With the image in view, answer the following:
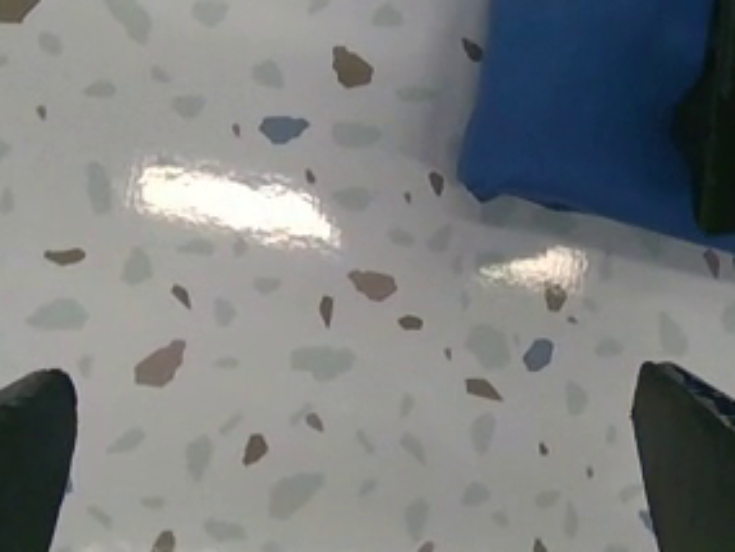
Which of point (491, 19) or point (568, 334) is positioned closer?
point (491, 19)

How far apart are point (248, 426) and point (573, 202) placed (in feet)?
0.50

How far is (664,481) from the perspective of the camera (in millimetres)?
132

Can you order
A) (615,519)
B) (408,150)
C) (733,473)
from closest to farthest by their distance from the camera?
(733,473) < (408,150) < (615,519)

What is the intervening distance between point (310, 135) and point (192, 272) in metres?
0.07

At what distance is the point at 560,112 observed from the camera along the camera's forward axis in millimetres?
367

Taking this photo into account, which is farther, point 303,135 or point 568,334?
point 568,334

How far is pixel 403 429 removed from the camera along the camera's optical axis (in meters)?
0.41

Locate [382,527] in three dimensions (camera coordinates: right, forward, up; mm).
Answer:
(7, 410, -100)

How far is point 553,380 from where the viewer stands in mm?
433

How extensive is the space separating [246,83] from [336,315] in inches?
3.88

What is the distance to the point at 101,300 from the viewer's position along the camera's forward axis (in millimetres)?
378

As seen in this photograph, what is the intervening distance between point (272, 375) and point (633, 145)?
16.5cm

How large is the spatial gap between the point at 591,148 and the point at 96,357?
0.655 feet

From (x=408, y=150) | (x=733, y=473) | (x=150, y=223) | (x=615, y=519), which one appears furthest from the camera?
(x=615, y=519)

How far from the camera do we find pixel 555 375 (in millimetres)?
434

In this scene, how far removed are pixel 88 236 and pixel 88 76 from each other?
0.197 ft

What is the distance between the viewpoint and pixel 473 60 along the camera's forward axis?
1.391 ft

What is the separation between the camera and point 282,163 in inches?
15.68

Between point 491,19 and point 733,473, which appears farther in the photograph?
point 491,19

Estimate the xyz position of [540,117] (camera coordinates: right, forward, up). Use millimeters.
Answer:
(64, 365, 58)

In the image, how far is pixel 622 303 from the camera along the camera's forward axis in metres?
0.44

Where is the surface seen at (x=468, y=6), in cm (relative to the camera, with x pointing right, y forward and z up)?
(4.3, 42.3, 11.5)
